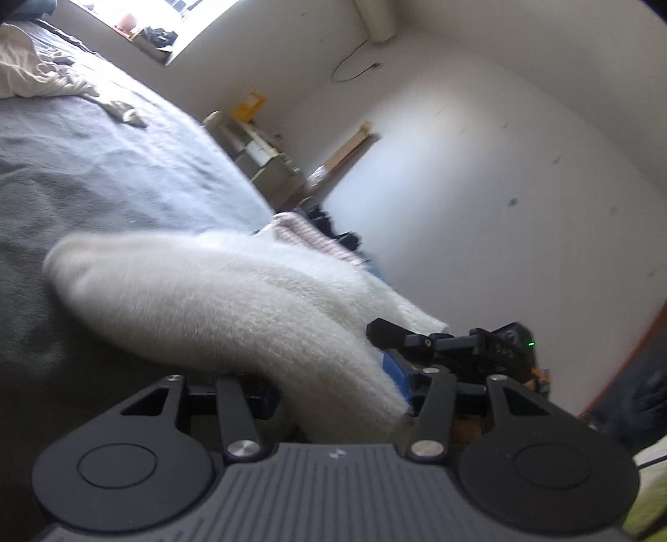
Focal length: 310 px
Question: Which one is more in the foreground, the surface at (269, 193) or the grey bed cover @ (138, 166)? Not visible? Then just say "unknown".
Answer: It's the grey bed cover @ (138, 166).

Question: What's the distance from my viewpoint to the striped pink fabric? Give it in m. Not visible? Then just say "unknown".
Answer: The depth is 0.69 m.

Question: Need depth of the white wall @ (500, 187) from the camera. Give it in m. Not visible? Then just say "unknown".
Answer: Estimated at 1.78 m.

